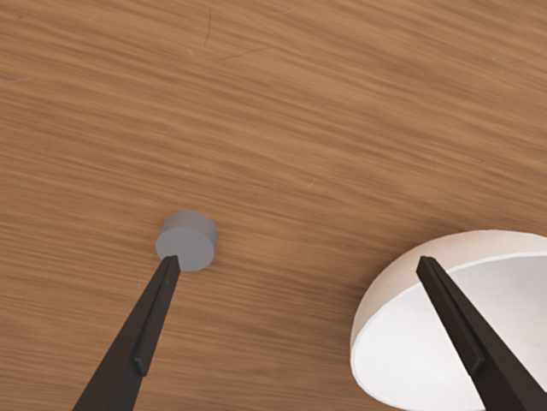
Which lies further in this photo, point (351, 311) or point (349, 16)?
point (351, 311)

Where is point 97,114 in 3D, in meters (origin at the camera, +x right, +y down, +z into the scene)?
(-0.115, -0.059, 0.212)

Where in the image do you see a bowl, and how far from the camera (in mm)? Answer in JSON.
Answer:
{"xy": [416, 337], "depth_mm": 321}

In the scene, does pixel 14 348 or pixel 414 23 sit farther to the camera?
pixel 14 348

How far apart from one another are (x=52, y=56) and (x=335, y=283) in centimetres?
26.9

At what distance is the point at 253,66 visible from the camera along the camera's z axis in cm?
19.7

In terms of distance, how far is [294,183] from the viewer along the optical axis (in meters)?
0.242

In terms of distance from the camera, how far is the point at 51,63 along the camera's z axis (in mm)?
195

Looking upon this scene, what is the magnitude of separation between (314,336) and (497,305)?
0.177m

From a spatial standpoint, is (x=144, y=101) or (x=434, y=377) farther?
(x=434, y=377)

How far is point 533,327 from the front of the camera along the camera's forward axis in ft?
0.941

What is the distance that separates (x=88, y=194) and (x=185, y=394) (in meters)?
0.295

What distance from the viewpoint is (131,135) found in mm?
220

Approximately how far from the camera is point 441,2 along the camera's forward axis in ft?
0.587

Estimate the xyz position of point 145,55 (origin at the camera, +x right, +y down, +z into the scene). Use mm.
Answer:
(-76, -89, 193)

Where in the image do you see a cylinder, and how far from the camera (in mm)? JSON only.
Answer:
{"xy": [188, 240], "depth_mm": 244}

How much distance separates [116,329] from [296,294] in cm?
19.0

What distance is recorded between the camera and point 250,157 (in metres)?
0.230

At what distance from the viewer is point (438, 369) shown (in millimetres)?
314
